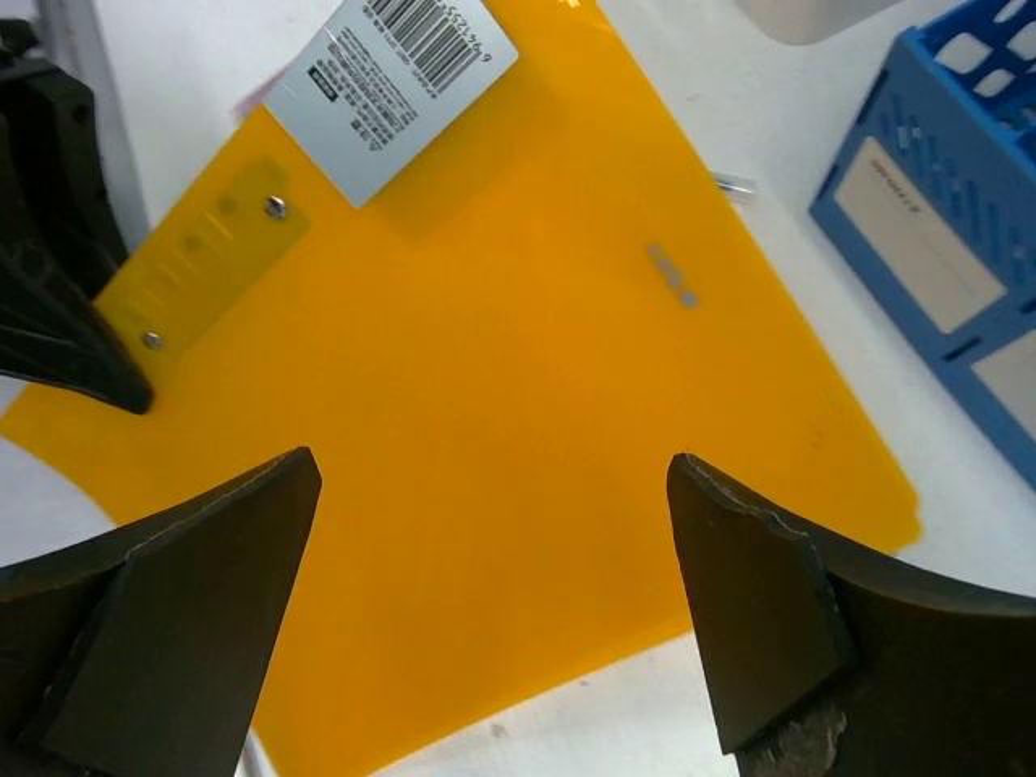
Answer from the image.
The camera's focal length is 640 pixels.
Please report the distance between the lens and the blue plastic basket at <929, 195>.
25.6 centimeters.
